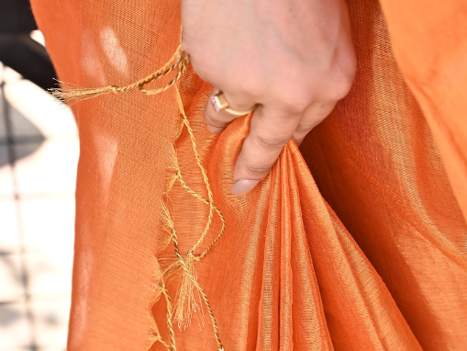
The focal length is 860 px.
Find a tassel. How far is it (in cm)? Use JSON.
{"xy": [188, 295], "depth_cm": 47.6}
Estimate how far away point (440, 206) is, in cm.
49.2
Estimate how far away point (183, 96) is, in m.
0.451
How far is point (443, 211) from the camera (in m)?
0.494
